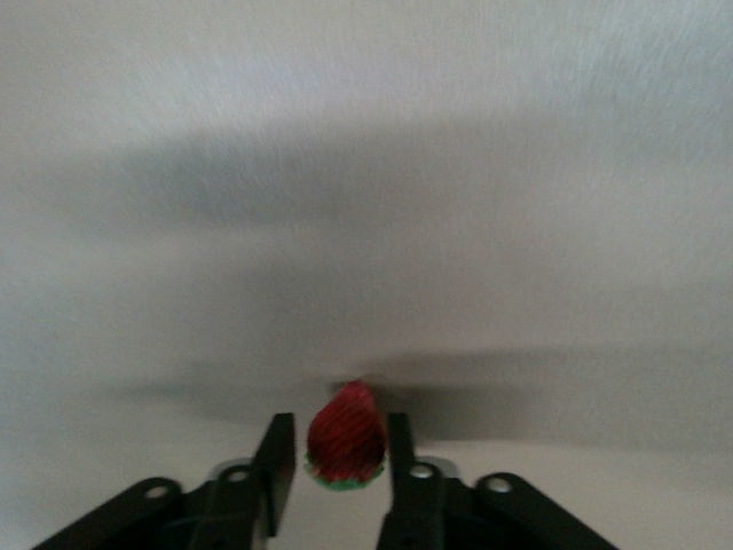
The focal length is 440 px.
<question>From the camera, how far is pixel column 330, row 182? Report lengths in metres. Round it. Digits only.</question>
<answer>0.15</answer>
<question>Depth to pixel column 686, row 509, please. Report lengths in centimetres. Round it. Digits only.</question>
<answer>16</answer>
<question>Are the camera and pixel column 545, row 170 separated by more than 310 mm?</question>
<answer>no</answer>
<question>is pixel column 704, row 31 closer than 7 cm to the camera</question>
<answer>no</answer>
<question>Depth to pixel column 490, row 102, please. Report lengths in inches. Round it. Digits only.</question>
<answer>5</answer>
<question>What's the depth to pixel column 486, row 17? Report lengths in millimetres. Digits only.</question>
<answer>122</answer>
